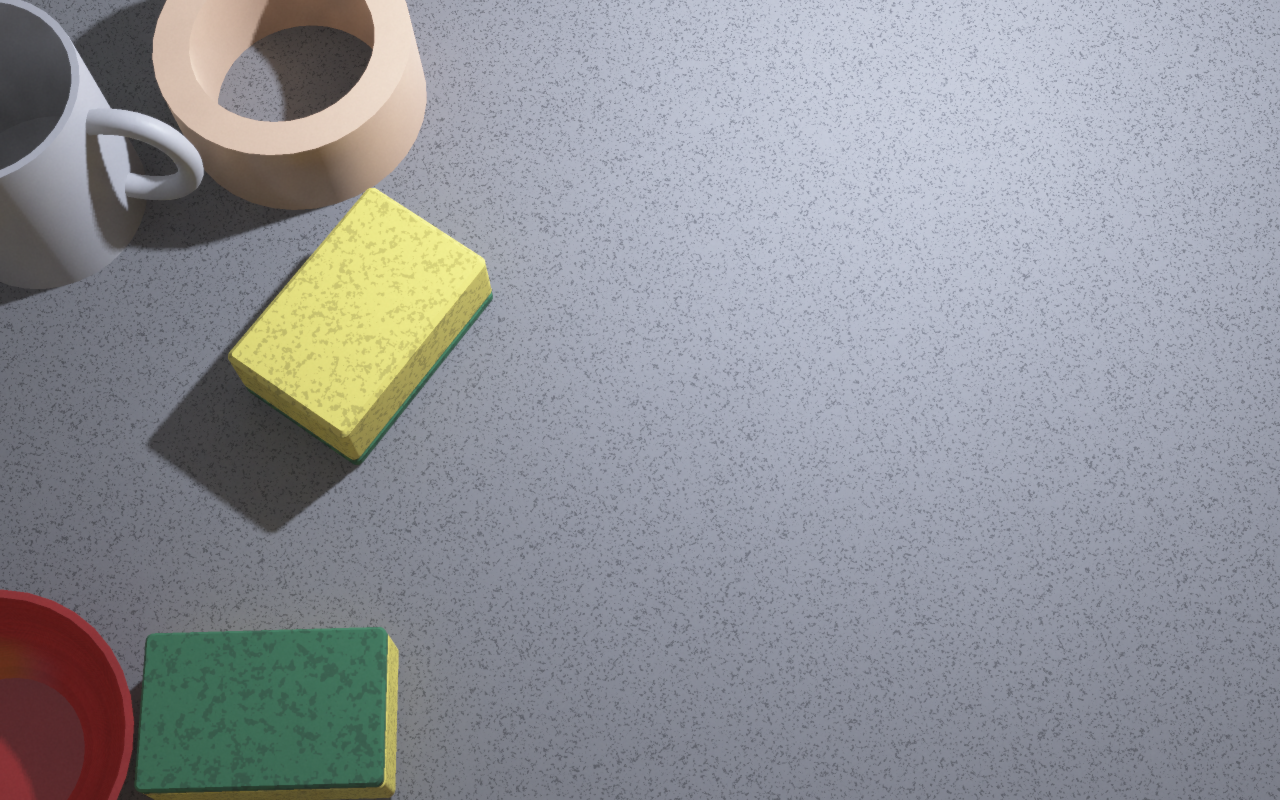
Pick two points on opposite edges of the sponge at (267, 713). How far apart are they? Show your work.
True span ~ 9.2 cm
Edge pixels: (140, 713), (396, 713)
Apparent span = 396 - 140 = 256 px
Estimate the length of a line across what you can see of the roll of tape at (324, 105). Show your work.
True span ~ 10.6 cm
Edge pixels: (167, 105), (425, 105)
Apparent span = 425 - 167 = 258 px
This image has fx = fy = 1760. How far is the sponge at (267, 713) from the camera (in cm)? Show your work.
Depth = focal length * true span / apparent span = 1760 * 9.2 / 256 = 63.2 cm
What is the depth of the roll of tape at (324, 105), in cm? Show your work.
Depth = focal length * true span / apparent span = 1760 * 10.6 / 258 = 72.3 cm
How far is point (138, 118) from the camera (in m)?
0.670
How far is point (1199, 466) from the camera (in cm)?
69.6
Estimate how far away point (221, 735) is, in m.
0.631
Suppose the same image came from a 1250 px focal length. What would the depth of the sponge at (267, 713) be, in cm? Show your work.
Depth = focal length * true span / apparent span = 1250 * 9.2 / 256 = 44.9 cm
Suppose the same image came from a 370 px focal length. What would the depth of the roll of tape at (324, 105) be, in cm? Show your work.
Depth = focal length * true span / apparent span = 370 * 10.6 / 258 = 15.2 cm
